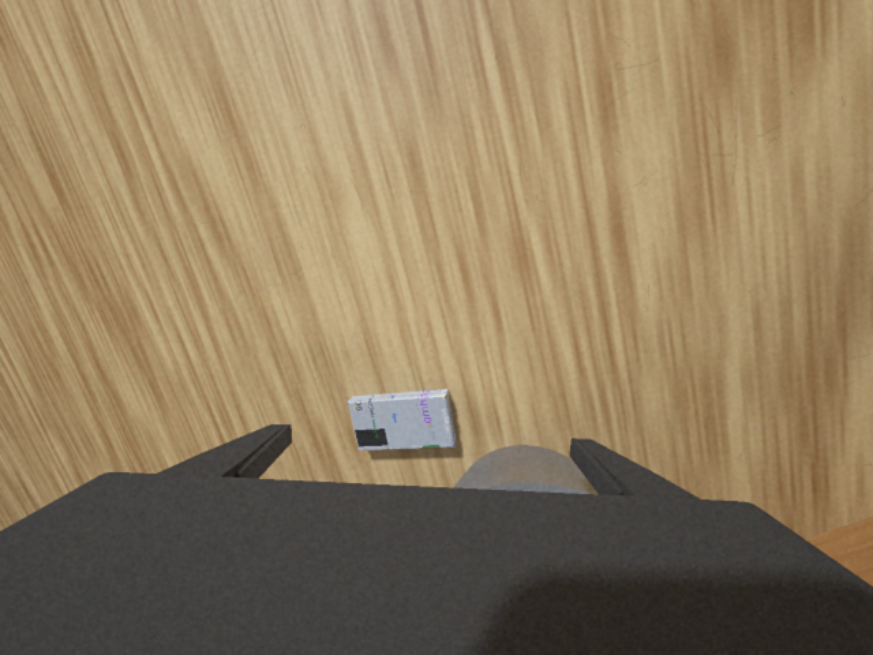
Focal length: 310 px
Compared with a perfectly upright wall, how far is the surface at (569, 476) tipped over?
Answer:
16 degrees.
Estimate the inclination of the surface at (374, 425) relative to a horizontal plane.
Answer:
0 degrees.
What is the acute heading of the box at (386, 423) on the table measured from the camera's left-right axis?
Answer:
9 degrees.
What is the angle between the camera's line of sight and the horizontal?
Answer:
73 degrees.
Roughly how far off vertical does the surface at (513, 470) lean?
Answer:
16 degrees.
